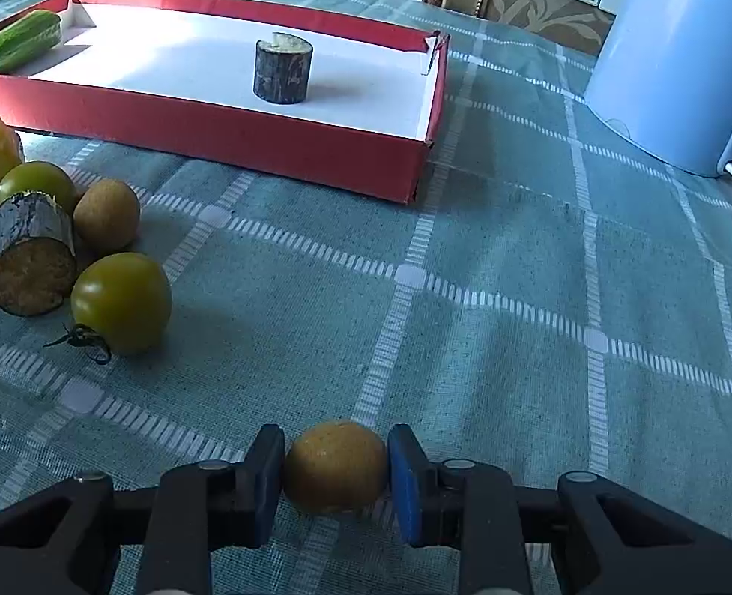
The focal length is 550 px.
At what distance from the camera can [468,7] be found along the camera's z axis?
646 millimetres

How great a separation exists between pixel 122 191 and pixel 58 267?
4.3 centimetres

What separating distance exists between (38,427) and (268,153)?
0.540 ft

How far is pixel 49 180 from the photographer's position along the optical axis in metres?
0.20

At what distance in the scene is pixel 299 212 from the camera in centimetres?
25.6

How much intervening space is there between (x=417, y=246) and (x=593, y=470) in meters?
0.13

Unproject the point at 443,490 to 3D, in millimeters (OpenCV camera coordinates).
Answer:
(14, 35, 99)

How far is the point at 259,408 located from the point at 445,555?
76 millimetres

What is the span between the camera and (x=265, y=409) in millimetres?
180

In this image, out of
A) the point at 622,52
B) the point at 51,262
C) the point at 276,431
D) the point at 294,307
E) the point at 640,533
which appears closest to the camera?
the point at 640,533

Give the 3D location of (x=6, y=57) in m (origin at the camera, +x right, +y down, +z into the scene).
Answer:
(-0.240, -0.164, 0.297)

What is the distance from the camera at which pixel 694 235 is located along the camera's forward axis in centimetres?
32.9

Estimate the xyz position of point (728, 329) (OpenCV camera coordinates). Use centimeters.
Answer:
(20.1, 1.7, 26.4)

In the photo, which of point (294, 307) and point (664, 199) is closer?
point (294, 307)

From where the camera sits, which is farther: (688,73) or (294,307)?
(688,73)

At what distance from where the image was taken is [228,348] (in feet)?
0.64

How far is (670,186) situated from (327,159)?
0.28 m

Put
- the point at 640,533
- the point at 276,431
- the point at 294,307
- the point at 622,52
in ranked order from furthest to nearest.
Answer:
the point at 622,52 > the point at 294,307 > the point at 276,431 > the point at 640,533

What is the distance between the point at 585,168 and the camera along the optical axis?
0.36m

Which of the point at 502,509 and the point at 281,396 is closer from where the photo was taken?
the point at 502,509

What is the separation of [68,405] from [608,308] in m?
0.23

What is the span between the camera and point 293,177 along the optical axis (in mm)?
275

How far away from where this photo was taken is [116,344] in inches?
6.59
